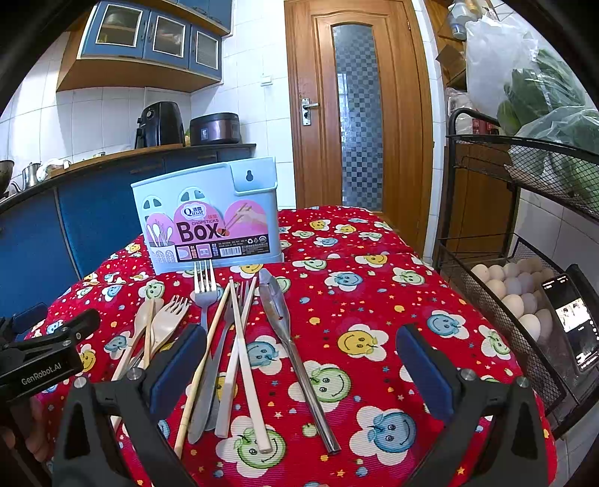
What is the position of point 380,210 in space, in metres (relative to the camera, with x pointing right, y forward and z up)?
(0.505, 1.355, 0.313)

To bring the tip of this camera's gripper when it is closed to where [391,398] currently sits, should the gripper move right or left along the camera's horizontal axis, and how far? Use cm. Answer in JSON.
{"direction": "right", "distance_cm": 5.4}

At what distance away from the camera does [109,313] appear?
199 millimetres

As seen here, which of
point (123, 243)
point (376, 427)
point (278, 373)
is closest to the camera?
point (376, 427)

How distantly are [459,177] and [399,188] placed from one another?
47.0cm

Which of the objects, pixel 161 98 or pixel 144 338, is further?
pixel 161 98

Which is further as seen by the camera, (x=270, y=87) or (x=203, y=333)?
(x=270, y=87)

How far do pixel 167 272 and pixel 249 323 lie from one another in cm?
15.6

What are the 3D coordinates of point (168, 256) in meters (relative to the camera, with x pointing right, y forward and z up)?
(-0.172, 0.266, 0.006)

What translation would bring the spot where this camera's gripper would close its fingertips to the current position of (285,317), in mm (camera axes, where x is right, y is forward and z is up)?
(-13, 63, -12)

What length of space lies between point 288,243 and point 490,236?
2.343 feet

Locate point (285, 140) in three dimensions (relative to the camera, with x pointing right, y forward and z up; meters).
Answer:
(-0.094, 1.313, 0.760)

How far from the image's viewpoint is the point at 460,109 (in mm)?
281

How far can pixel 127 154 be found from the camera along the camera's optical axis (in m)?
0.528

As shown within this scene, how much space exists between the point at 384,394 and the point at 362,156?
53.55 inches

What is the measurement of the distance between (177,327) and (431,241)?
151.4 centimetres

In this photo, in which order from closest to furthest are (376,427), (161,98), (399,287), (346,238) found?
(376,427) < (399,287) < (346,238) < (161,98)

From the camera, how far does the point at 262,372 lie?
0.142m

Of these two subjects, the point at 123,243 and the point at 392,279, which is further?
the point at 123,243

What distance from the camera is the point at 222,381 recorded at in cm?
13.7

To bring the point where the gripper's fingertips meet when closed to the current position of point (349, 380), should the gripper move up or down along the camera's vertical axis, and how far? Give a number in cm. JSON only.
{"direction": "down", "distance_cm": 4.0}

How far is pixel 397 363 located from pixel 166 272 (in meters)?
0.293

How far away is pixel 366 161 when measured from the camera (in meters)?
1.245

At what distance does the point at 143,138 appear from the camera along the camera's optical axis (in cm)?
80.8

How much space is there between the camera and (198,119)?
1050 mm

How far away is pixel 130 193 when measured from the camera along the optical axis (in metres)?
0.591

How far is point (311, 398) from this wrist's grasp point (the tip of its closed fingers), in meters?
0.047
